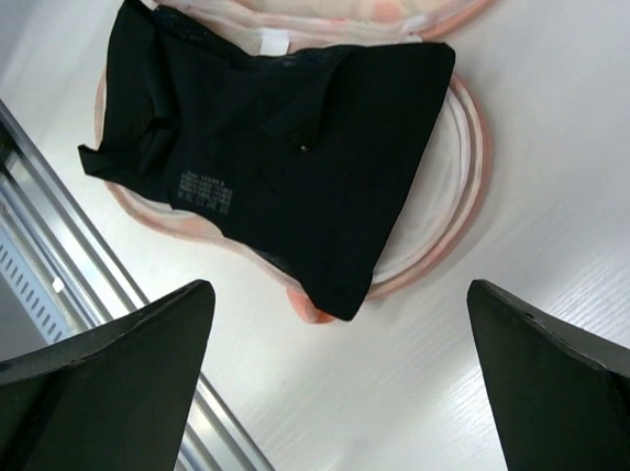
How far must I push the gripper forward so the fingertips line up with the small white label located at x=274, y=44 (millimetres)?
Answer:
205 mm
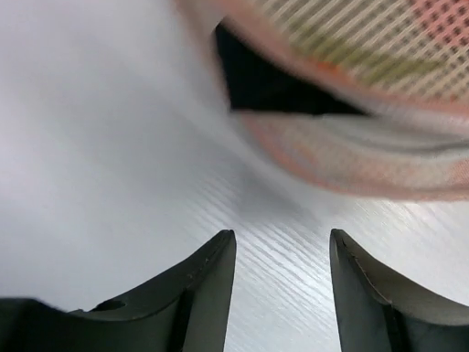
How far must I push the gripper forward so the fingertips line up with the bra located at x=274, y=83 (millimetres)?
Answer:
35 mm
